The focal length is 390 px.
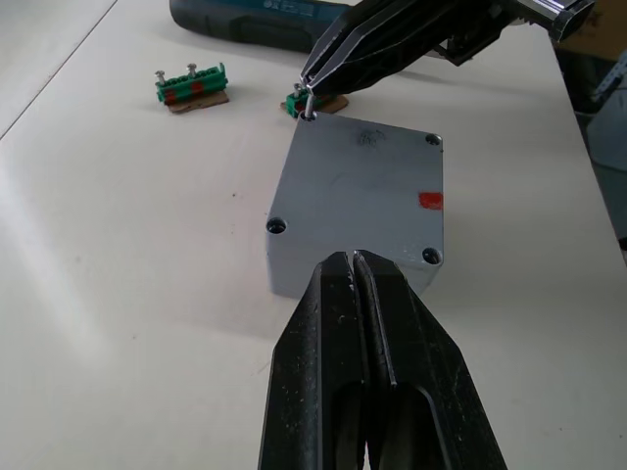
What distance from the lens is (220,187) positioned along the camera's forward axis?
0.234 m

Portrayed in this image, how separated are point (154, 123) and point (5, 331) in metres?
0.149

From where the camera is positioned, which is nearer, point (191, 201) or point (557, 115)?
point (191, 201)

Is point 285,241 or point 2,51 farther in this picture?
point 2,51

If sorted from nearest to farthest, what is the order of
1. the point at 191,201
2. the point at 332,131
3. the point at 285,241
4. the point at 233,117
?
the point at 285,241, the point at 332,131, the point at 191,201, the point at 233,117

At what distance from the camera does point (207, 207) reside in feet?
0.738

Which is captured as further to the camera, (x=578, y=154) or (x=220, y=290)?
(x=578, y=154)

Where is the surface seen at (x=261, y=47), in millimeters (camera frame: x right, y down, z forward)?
(-44, -152, 312)

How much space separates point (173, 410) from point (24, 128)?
21.3cm

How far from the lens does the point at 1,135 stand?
0.246m

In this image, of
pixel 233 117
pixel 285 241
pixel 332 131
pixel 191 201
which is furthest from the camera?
pixel 233 117

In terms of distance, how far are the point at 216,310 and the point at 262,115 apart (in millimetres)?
146

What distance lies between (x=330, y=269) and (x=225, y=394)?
11.9 centimetres

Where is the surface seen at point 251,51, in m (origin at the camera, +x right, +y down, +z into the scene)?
(-0.051, -0.147, 0.309)

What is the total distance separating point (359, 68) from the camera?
0.545 ft

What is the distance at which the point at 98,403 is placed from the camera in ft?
0.545

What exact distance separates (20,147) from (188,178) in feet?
0.369

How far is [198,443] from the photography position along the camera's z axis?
0.161m

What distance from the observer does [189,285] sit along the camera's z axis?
198 mm

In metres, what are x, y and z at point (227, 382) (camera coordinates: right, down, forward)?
(-0.039, 0.068, 0.174)

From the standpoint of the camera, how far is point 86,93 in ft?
0.887

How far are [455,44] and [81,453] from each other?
0.797ft

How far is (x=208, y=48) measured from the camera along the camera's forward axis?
30.7 cm
